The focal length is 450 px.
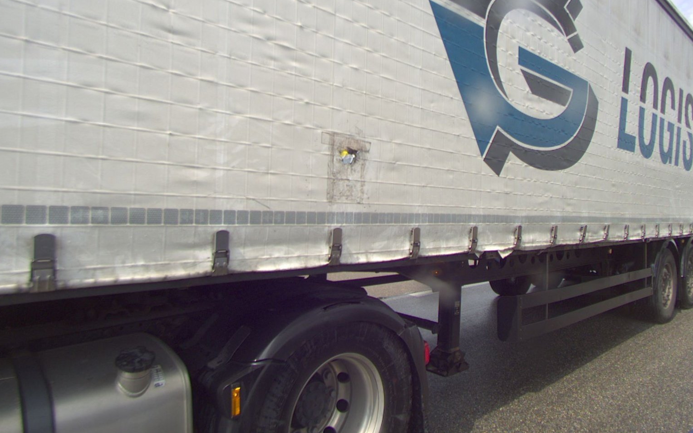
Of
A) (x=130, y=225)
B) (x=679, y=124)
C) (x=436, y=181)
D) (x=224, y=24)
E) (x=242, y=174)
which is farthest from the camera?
(x=679, y=124)

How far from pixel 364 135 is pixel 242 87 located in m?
0.63

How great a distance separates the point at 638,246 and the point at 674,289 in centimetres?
97

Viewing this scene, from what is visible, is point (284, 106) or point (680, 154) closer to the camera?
point (284, 106)

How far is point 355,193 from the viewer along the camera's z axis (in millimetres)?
1989

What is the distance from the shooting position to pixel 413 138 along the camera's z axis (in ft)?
7.32

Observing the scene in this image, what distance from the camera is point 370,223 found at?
2.22 metres

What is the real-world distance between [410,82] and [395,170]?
0.46 m

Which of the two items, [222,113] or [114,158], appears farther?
[222,113]

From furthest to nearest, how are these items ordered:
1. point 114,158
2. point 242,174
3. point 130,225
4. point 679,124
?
point 679,124 → point 242,174 → point 130,225 → point 114,158

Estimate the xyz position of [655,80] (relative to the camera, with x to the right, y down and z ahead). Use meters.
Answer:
(3.41, -1.45, 4.95)

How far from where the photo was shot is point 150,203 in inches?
57.9

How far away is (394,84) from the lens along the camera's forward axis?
2.09 meters

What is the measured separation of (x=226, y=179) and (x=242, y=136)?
21cm

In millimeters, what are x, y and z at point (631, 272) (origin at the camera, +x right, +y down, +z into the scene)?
(3684, 694, 5866)

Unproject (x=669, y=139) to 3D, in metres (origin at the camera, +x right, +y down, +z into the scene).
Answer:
(3.92, -0.90, 5.46)

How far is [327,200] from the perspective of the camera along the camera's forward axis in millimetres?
1852

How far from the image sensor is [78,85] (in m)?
1.29

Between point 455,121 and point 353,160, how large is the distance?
96 centimetres

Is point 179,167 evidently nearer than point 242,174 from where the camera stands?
Yes

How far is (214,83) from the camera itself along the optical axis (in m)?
1.54

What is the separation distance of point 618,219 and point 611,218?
0.75 ft

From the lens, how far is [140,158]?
1.37m
